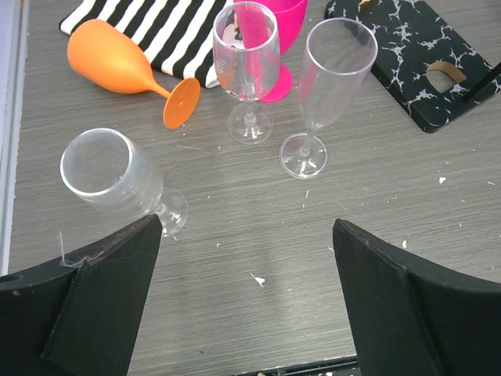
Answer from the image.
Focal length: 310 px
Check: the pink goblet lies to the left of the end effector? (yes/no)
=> No
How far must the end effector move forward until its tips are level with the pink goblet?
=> Approximately 9.5 inches
